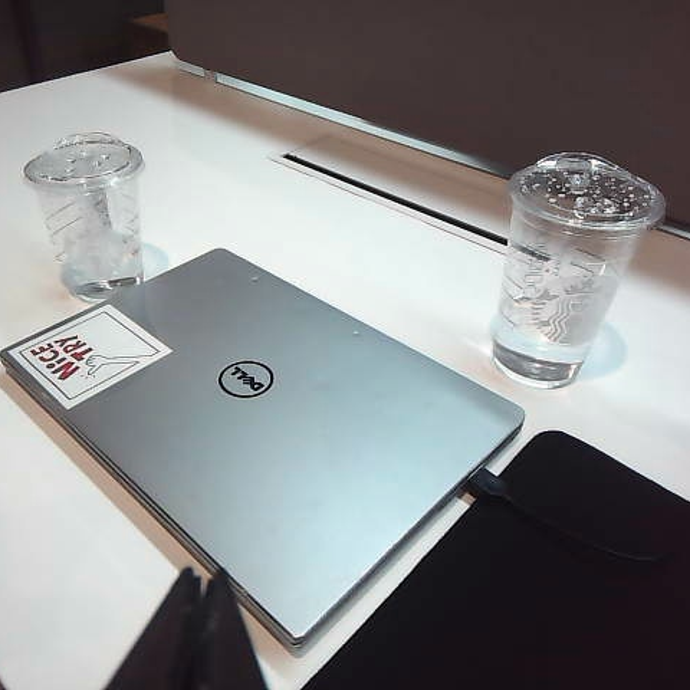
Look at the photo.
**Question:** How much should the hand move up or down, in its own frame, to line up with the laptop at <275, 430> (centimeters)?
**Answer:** Move 19.6 centimeters down.

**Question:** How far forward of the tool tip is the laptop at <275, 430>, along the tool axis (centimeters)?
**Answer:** The laptop at <275, 430> is 27.8 centimeters ahead.

